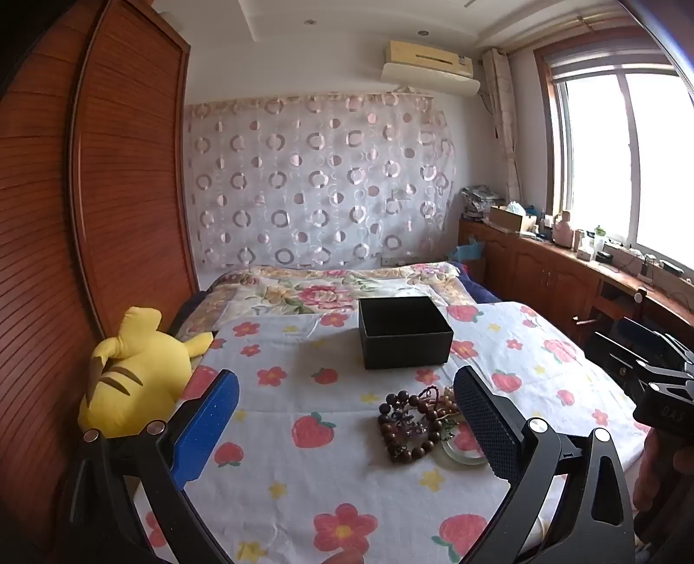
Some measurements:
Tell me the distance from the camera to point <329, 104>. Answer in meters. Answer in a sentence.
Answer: Its depth is about 1.75 meters.
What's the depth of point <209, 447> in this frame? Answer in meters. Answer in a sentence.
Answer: Point <209, 447> sits about 0.07 meters away.
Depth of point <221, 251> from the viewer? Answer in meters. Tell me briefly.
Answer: 2.11 meters, roughly.
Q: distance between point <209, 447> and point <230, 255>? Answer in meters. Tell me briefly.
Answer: Just about 2.31 meters.
